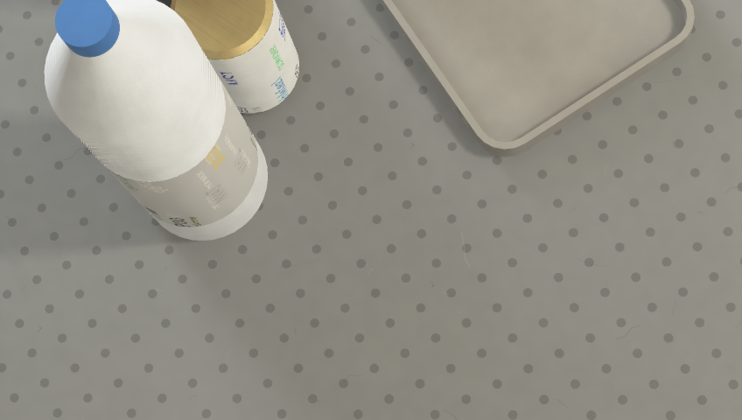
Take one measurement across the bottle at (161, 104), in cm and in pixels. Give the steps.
True size: about 8.7 cm
Opposite edges: (101, 162), (208, 61)
Apparent size = sqrt((208 - 101)^2 + (162 - 61)^2) = 147 px
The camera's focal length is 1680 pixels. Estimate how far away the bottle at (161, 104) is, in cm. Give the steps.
Depth = focal length * true size / apparent size = 1680 * 8.7 / 147 = 99.4 cm
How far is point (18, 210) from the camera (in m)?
1.169
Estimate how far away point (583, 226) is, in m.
1.125
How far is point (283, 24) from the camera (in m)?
1.100
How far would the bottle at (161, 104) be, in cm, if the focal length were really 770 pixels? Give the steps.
Depth = focal length * true size / apparent size = 770 * 8.7 / 147 = 45.6 cm
